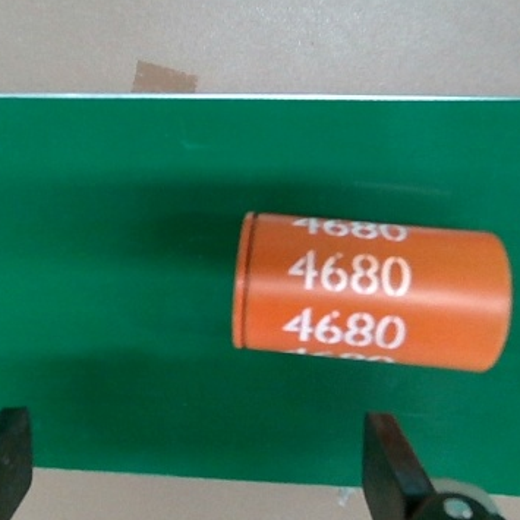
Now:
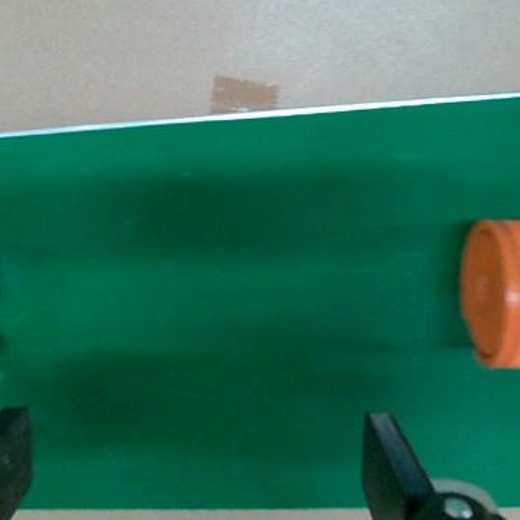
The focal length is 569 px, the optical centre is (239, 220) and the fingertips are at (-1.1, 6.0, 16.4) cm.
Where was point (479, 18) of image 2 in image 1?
[389, 27]
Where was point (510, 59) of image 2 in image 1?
[416, 68]
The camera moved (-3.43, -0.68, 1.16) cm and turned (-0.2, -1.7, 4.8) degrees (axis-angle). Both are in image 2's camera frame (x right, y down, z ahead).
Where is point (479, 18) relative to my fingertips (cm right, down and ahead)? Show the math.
In image 1: (389, 27)
Lens distortion: small
Without the rotation = (389, 27) rotated by (0.2, 1.7, -4.8) degrees = (390, 11)
Disparity in x = 390 - 479 = -89 px
Pixels from centre = 390 - 239 = 151 px
Depth = (focal length · move right - pixels from centre · move ahead) / disparity = (569 · (-3.43) - 151 · 1.16) / (-89) = (-1951.67 - 175.16) / (-89) = -2126.83 / (-89) = 23.9 cm
Right of the camera ≈ 10.2 cm
Down from the camera ≈ -8.6 cm
Offset = (right, down, depth) - fingertips = (10.2, -8.6, 23.9) - (-1.1, 6.0, 16.4) = (11.3, -14.6, 7.5) cm
Is that point where the fingertips would close? no
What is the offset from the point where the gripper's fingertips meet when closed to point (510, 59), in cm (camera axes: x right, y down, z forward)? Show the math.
In image 1: (416, 68)
Lens distortion: small
Without the rotation = (416, 68) rotated by (0.2, 1.7, -4.8) degrees = (421, 49)
Disparity in x = 421 - 510 = -89 px
Pixels from centre = 421 - 239 = 182 px
Depth = (focal length · move right - pixels from centre · move ahead) / disparity = (569 · (-3.43) - 182 · 1.16) / (-89) = (-1951.67 - 211.12) / (-89) = -2162.79 / (-89) = 24.3 cm
Right of the camera ≈ 11.7 cm
Down from the camera ≈ -7.0 cm
Offset = (right, down, depth) - fingertips = (11.7, -7.0, 24.3) - (-1.1, 6.0, 16.4) = (12.8, -13.0, 7.9) cm
Is that point where the fingertips would close? no
